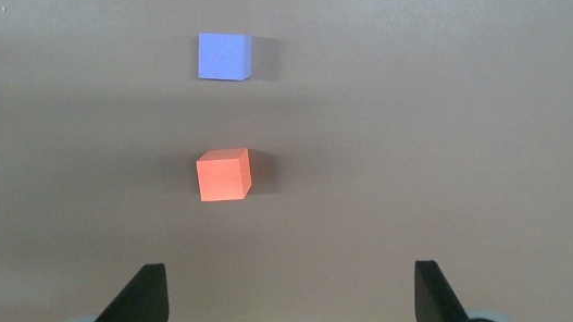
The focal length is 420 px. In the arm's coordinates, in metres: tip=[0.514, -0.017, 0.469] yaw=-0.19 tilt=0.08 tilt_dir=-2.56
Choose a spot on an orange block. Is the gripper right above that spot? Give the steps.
Orange block: at (224, 174)
Where the gripper would land: (327, 101)
Gap right in the image ≈ -0.145 m
Gap up in the image ≈ -0.095 m
Image right, in the arm's axes = (cos(yaw), sin(yaw)) = (cos(-0.19), sin(-0.19)) = (0.982, -0.189)
Image up, in the arm's axes = (-sin(yaw), cos(yaw)) = (0.189, 0.982)
Move = gap right × image right + gap up × image up = -0.145 × (0.982, -0.189) + (-0.095) × (0.189, 0.982) = (-0.160, -0.066) m
Target = tip + move = (0.514, -0.017) + (-0.160, -0.066) = (0.354, -0.083) m
Length of the move = √((-0.160)² + (-0.066)²) = 0.173 m
Lined up (within 0.02 m)? 0.173 ≥ 0.02, so no
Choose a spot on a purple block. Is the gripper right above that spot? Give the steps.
Purple block: at (224, 56)
Where the gripper would land: (327, 101)
Gap right in the image ≈ -0.134 m
Gap up in the image ≈ 0.070 m
Image right, in the arm's axes = (cos(yaw), sin(yaw)) = (cos(-0.19), sin(-0.19)) = (0.982, -0.189)
Image up, in the arm's axes = (-sin(yaw), cos(yaw)) = (0.189, 0.982)
Move = gap right × image right + gap up × image up = -0.134 × (0.982, -0.189) + 0.070 × (0.189, 0.982) = (-0.118, 0.094) m
Target = tip + move = (0.514, -0.017) + (-0.118, 0.094) = (0.396, 0.077) m
Length of the move = √((-0.118)² + 0.094²) = 0.151 m
Lined up (within 0.02 m)? 0.151 ≥ 0.02, so no
